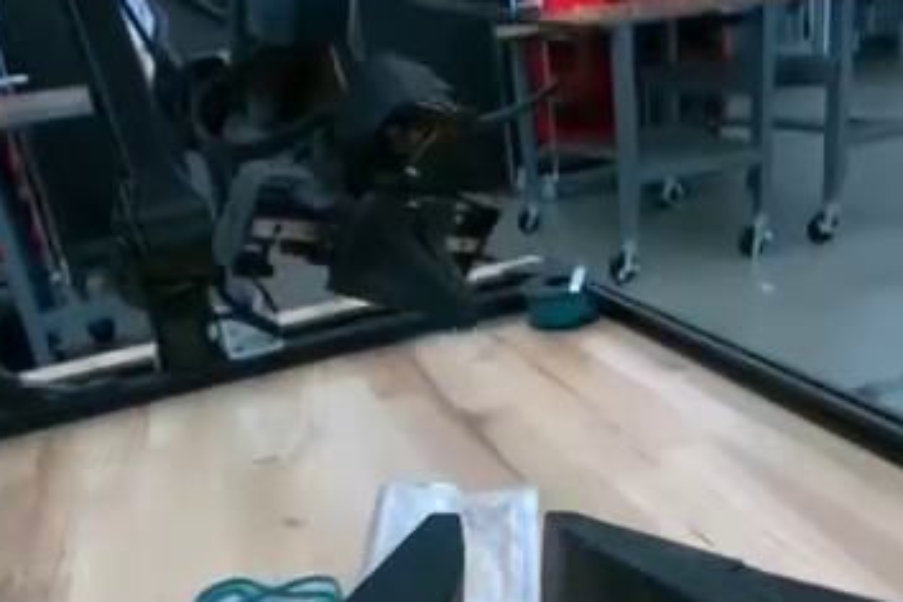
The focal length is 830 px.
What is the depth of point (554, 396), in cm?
59.8
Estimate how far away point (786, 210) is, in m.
3.508
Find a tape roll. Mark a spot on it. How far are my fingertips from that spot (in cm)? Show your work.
Where the fingertips would meet: at (500, 542), depth ~ 10.9 cm
Tape roll: at (554, 294), depth ~ 71.8 cm
Ahead = object depth - fingertip depth = 71.8 - 10.9 = 60.9 cm
Right of the fingertips ~ 10.7 cm
Down from the fingertips ~ -11.2 cm
Distance = sqrt(ahead**2 + right**2 + down**2) = sqrt(60.9**2 + 10.7**2 + (-11.2)**2) = 62.8 cm
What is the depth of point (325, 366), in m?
0.733
